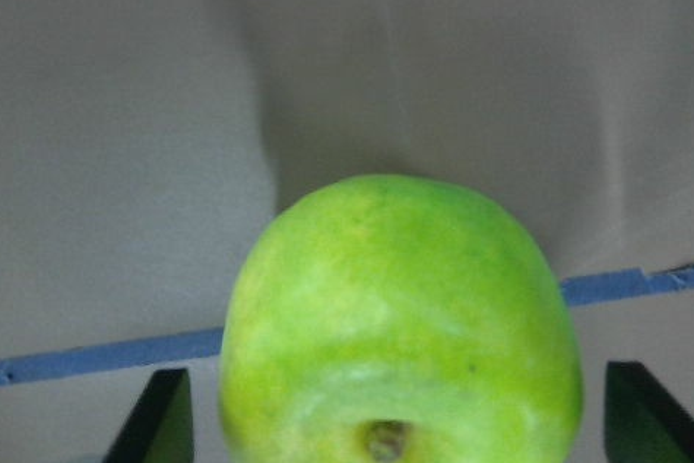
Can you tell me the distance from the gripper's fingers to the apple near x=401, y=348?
0.044 m away.

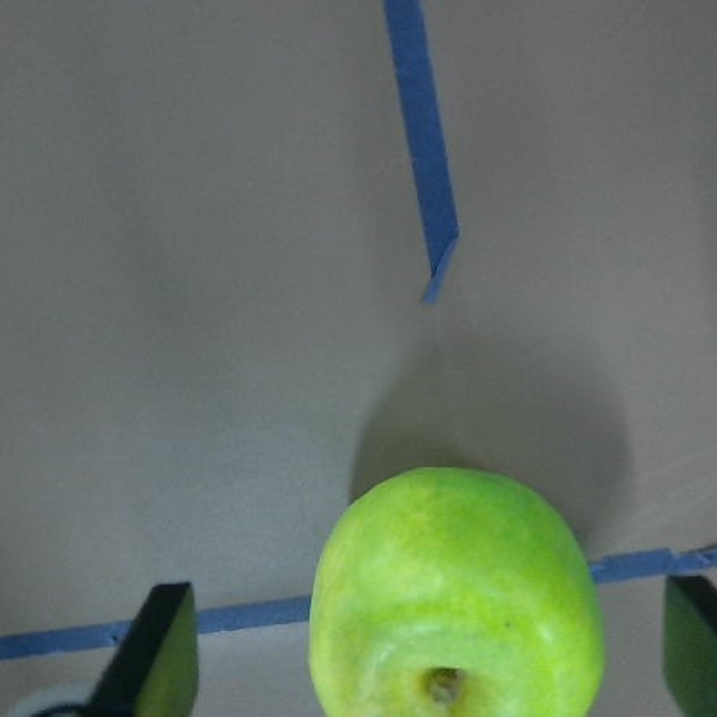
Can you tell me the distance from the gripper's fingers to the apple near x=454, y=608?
0.023 m away.

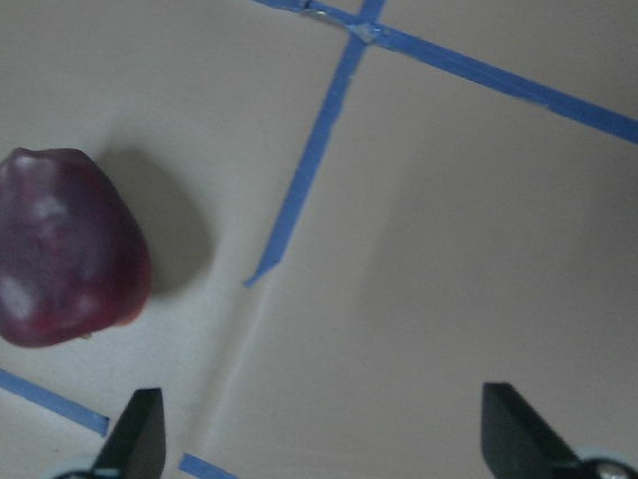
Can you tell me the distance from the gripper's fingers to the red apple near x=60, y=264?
0.127 m away.

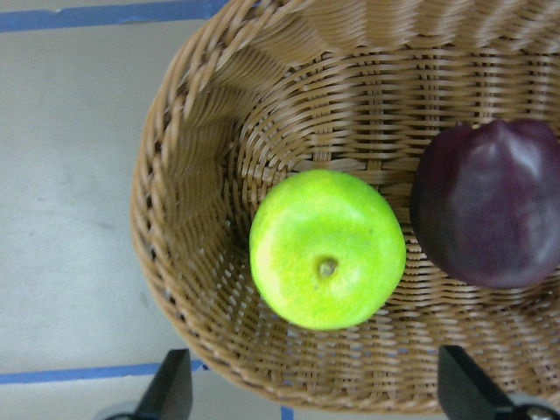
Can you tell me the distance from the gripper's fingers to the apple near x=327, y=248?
0.050 m away.

